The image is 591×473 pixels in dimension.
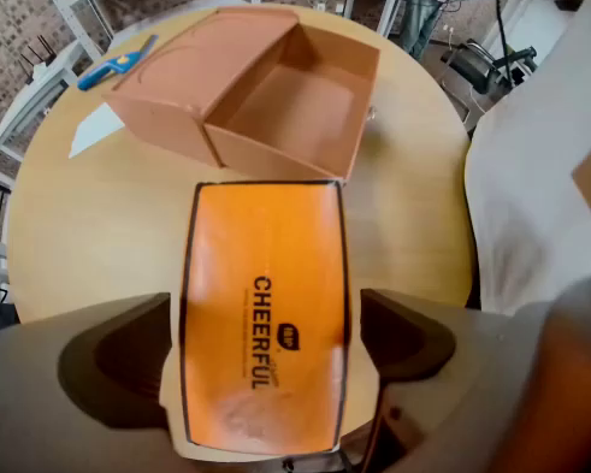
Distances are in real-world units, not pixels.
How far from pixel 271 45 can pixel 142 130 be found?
8.25 inches

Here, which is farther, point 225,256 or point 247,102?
point 247,102

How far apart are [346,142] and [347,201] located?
0.083 metres

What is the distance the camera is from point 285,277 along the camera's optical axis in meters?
0.080

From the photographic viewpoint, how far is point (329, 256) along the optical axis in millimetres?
92

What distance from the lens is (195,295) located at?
68 mm

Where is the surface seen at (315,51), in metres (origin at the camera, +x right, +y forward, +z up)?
(0.049, 0.220, 0.318)

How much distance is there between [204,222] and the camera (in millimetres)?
76

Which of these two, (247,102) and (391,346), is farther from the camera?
(247,102)

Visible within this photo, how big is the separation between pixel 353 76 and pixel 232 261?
36.6 centimetres

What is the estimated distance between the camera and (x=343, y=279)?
0.300 ft

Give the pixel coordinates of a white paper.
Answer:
[99, 126]

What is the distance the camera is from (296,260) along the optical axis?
3.63 inches

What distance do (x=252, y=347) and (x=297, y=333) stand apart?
0.019 m

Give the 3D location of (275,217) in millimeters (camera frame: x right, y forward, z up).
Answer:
(-10, 93, 10)

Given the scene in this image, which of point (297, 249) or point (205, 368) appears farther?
point (297, 249)

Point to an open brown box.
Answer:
[289,104]

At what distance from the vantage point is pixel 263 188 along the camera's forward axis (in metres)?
0.093

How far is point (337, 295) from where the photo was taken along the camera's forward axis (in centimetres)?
9.1
